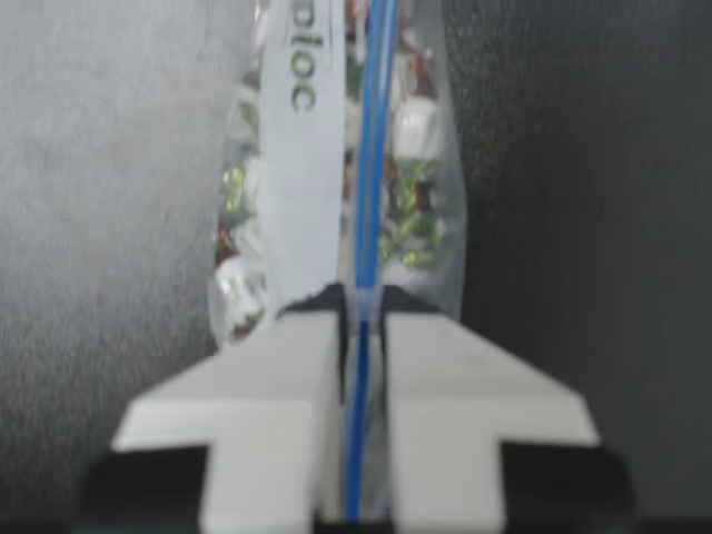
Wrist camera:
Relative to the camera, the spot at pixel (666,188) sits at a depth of 298 mm.
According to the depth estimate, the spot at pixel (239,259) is 243 mm from the camera.
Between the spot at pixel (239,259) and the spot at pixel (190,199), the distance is 44 mm.
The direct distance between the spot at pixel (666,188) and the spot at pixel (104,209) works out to 229 mm.
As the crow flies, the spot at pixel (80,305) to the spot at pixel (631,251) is 226 mm.
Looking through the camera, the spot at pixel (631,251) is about 301 mm away.
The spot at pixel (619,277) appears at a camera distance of 302 mm.
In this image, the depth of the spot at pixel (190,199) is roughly 272 mm.
